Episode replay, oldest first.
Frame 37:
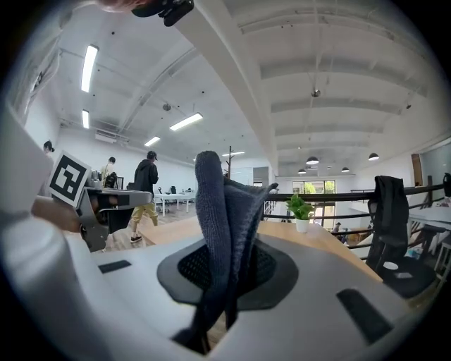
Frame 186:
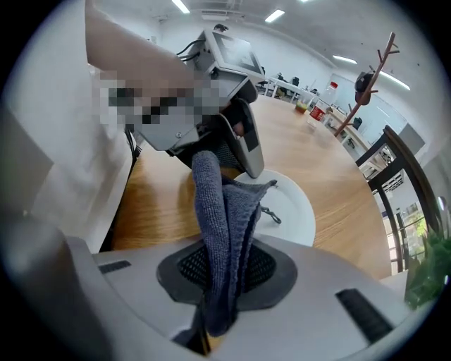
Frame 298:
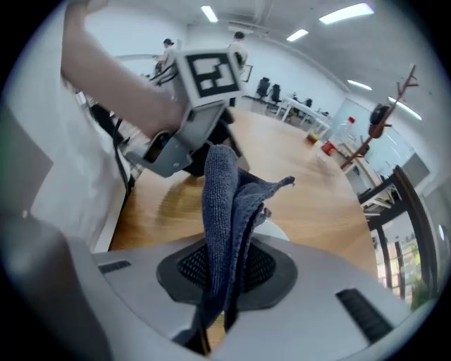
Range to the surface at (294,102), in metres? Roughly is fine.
2.4
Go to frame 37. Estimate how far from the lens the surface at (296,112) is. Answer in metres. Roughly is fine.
2.9
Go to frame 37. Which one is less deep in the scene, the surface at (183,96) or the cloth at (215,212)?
cloth at (215,212)
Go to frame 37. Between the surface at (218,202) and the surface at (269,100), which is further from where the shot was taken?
surface at (269,100)
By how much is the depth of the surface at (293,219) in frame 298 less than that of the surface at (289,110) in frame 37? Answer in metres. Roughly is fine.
2.7
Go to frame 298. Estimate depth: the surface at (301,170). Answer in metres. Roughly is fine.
0.3
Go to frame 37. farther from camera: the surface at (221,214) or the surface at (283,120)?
surface at (283,120)
